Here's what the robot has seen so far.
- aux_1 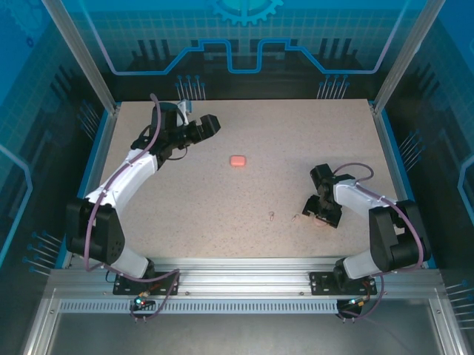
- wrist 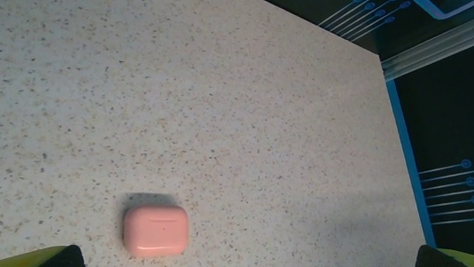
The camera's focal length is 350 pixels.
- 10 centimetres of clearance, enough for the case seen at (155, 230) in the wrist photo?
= Yep.
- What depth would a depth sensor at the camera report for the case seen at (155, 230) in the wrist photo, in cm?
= 29.7
